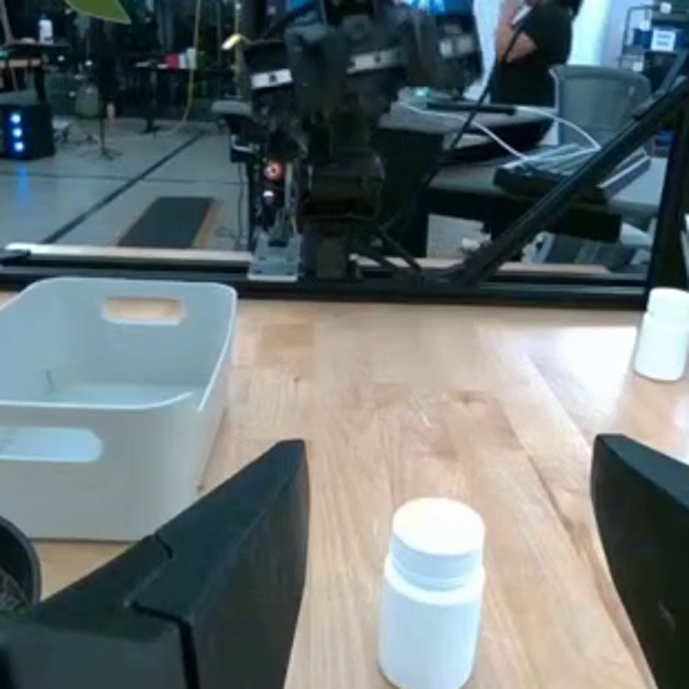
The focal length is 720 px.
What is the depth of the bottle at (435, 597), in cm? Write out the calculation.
Real span ~ 3.9 cm
Endpoints: (382, 593), (480, 601)
Span in the image = sqrt((480 - 382)**2 + (601 - 593)**2) = 98 px
Depth = focal length * real span / span in the image = 720 * 3.9 / 98 = 28.7 cm
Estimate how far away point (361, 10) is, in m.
0.560
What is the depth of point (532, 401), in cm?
56.6
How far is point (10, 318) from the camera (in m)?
0.451
